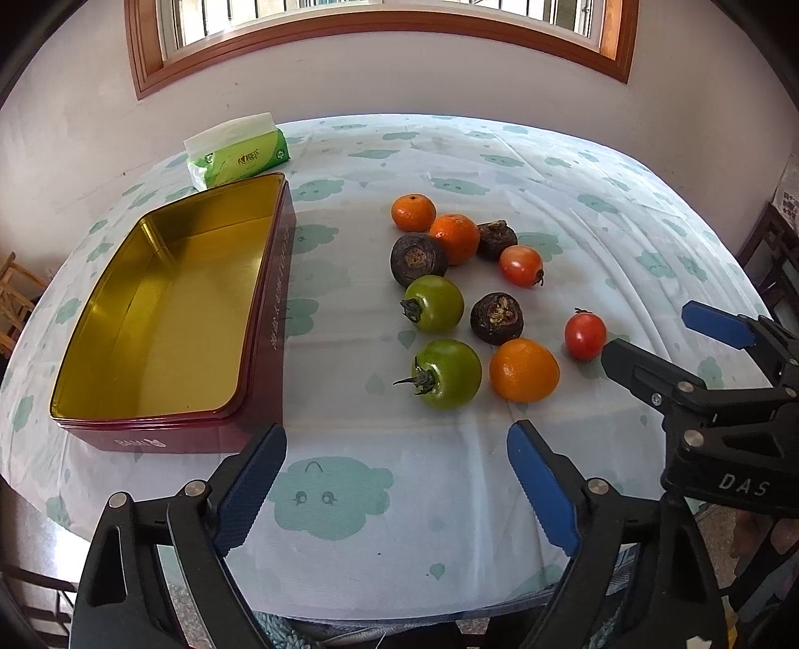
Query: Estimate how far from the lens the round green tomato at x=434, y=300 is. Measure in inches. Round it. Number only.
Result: 7
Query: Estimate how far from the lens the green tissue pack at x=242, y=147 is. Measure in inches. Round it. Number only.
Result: 12
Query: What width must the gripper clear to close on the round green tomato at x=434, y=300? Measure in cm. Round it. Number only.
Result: 4
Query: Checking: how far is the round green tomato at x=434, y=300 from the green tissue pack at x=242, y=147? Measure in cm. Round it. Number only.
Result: 35
